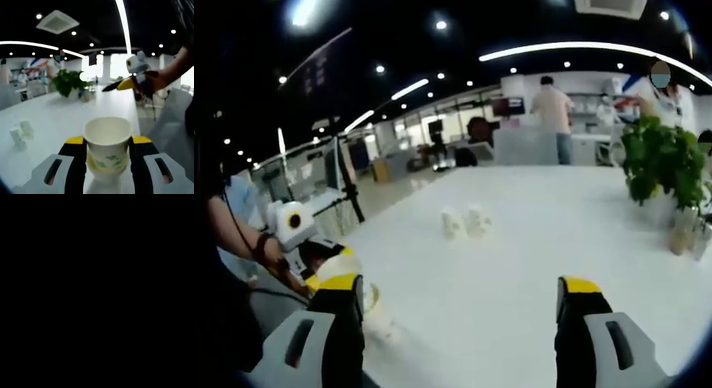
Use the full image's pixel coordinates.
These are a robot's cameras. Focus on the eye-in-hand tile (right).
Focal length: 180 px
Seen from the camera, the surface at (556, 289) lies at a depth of 24.8 cm.
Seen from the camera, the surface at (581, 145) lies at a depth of 215.4 cm.
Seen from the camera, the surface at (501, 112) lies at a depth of 281.4 cm.
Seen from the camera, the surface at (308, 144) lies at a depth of 462.8 cm.
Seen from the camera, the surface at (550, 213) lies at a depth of 49.5 cm.
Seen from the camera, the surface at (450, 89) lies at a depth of 528.0 cm.
